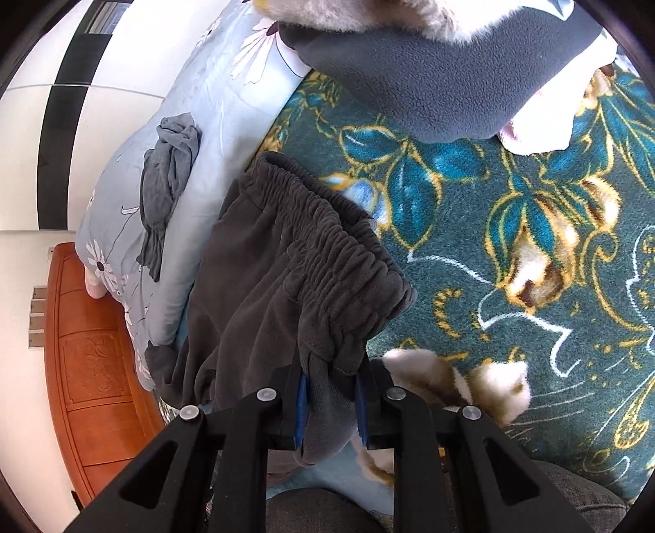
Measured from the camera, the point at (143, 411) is 78.8cm away.
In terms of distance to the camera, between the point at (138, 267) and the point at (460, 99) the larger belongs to the point at (138, 267).
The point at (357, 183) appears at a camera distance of 18.9cm.
